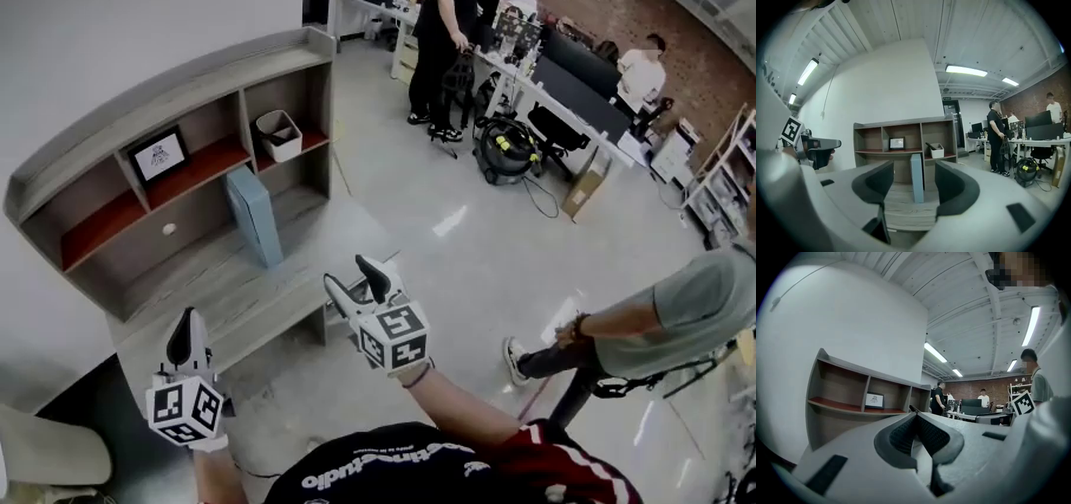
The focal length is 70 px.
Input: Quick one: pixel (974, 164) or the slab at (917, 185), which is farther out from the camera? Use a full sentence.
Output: Measured from the camera, the farther of the slab at (917, 185) and pixel (974, 164) is pixel (974, 164).
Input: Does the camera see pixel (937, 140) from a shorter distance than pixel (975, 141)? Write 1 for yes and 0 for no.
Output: 1
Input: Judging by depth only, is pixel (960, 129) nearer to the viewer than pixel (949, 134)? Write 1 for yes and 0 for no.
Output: 0
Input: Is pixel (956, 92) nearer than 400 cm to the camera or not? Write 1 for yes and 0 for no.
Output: 1
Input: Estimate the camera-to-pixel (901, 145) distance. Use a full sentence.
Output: In this image, the depth of pixel (901, 145) is roughly 62.6 cm.
